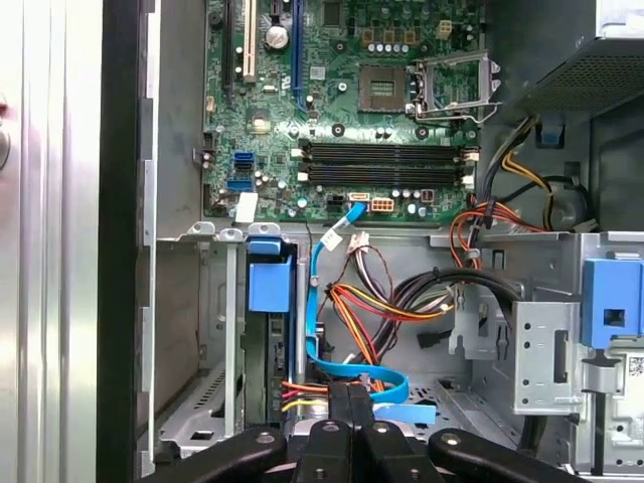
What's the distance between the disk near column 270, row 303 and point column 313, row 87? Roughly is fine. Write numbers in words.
twenty-two centimetres
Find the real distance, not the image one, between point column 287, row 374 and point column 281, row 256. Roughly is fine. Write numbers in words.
seven centimetres
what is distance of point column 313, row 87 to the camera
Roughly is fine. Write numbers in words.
thirty-five centimetres
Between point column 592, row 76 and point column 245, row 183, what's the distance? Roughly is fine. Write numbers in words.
twenty-seven centimetres
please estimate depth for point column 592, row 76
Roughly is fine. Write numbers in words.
twenty-six centimetres
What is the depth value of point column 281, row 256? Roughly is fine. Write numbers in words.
twenty-two centimetres
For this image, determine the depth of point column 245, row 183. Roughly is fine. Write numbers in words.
thirty-five centimetres
